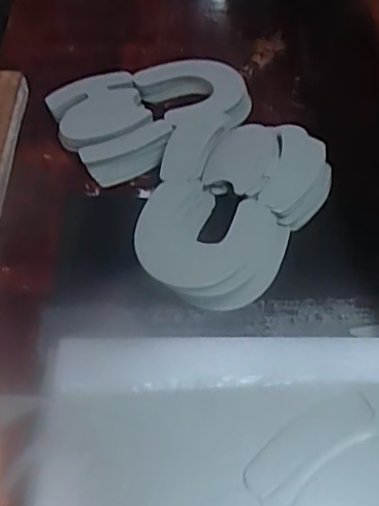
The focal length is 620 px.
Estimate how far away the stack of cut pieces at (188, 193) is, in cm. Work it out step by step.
Edges: (48, 94), (274, 280)
Physical size ~ 24.8 cm
Size in the image = sqrt((274 - 48)**2 + (280 - 94)**2) = 293 px
Distance = focal length * physical size / size in the image = 620 * 24.8 / 293 = 52.5 cm
